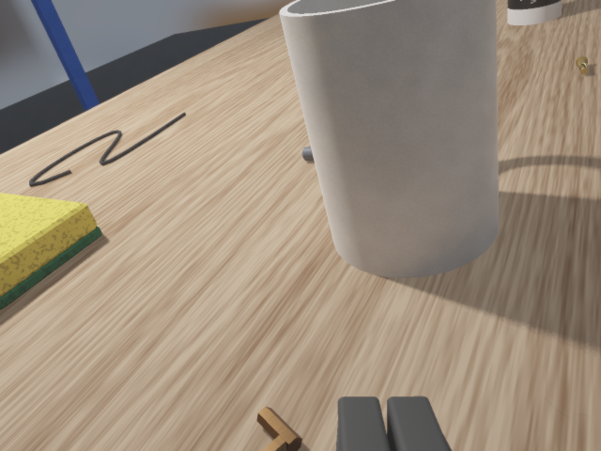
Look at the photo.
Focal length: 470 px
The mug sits 105 millimetres from the gripper's fingertips.
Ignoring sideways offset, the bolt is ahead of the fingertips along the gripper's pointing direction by 278 millimetres.
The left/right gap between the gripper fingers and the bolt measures 173 millimetres to the right.
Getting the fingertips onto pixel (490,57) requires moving 47 millimetres to the right, 82 millimetres up and 94 millimetres forward.
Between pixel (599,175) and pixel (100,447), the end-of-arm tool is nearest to pixel (100,447).
